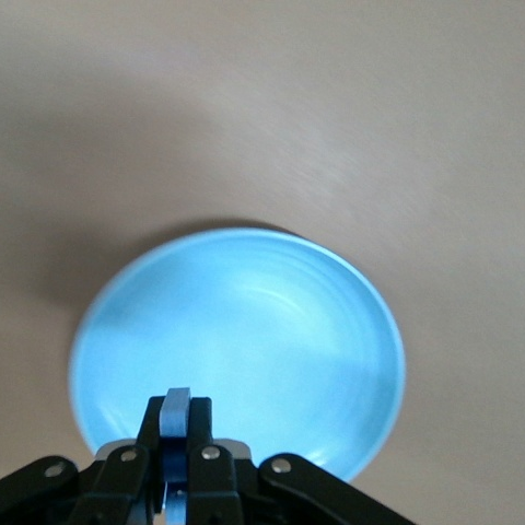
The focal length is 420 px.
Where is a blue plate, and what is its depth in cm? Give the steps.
Position in the image: (255, 317)
Edge pixels: (78, 328), (403, 366)
Size in the image = √((403 - 78)² + (366 - 328)²) = 327 px
True size ≈ 18.9 cm
Distance from the camera = focal length · true size / size in the image = 420 · 18.9 / 327 = 24.3 cm
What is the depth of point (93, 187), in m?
0.239
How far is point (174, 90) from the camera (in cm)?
22.6
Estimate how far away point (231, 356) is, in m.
0.266
